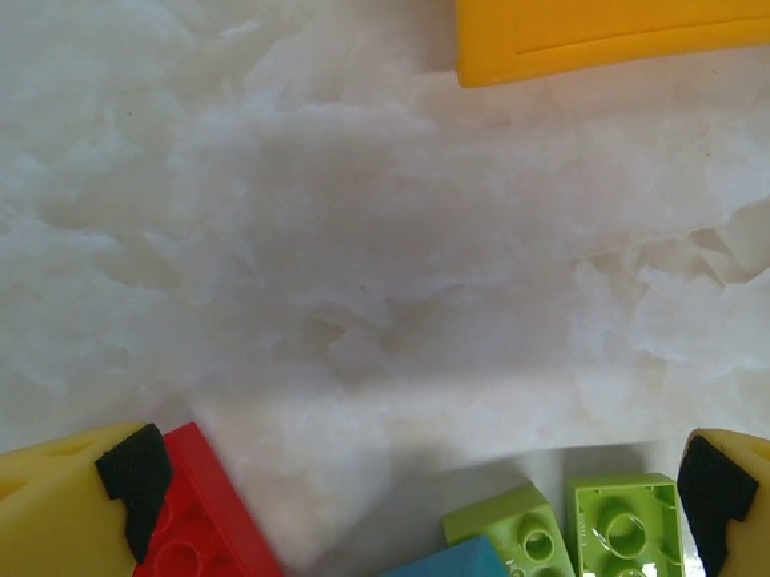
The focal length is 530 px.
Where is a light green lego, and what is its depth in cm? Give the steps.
Location: (622, 527)
Edges: (569, 532), (679, 524)
Size in pixels = √((679 - 569)² + (532 - 524)²) = 110 px
Real size ≈ 3.3 cm
Depth = focal length × real size / size in pixels = 530 × 3.3 / 110 = 15.9 cm
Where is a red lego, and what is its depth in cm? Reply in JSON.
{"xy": [208, 536], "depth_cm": 14.3}
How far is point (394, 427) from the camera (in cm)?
16.8
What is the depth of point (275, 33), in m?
0.181
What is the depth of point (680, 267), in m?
0.178
